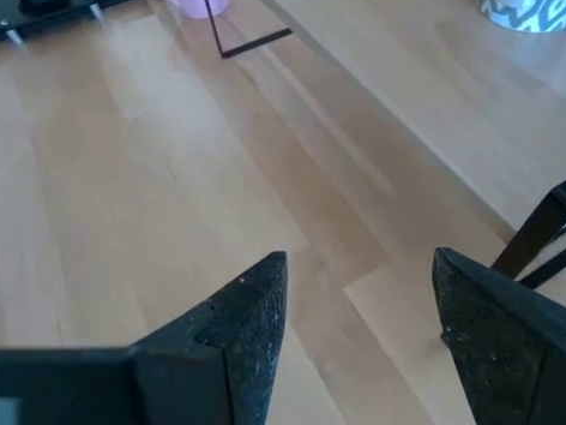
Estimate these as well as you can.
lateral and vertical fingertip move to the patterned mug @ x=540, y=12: 11.8 centimetres right, 8.3 centimetres up
